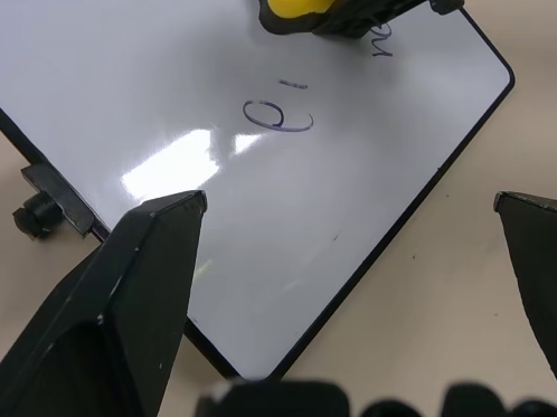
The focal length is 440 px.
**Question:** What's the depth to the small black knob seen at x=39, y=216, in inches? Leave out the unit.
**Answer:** 6.1

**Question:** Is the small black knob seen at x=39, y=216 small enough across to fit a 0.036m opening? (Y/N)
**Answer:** Y.

